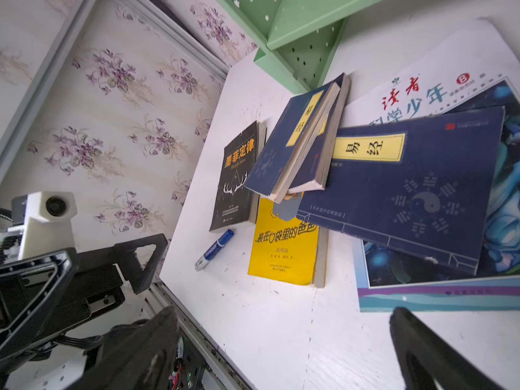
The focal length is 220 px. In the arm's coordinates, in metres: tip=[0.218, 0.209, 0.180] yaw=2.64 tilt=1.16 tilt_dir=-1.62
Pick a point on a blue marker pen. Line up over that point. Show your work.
Blue marker pen: pixel (215, 249)
Spot straight below the gripper: (410, 318)
Error right in the image ≈ -0.337 m
Error up in the image ≈ 0.122 m
Image right, in the arm's axes = (cos(yaw), sin(yaw)) = (cos(2.64), sin(2.64)) = (-0.877, 0.481)
Image up, in the arm's axes = (-sin(yaw), cos(yaw)) = (-0.481, -0.877)
Move = error right × image right + error up × image up = -0.337 × (-0.877, 0.481) + 0.122 × (-0.481, -0.877) = (0.237, -0.269) m
Target = tip + move = (0.218, 0.209) + (0.237, -0.269) = (0.455, -0.060) m
Distance to move = √(0.237² + (-0.269)²) = 0.359 m
Lined up before the move (within 0.02 m)? 0.359 ≥ 0.02, so no
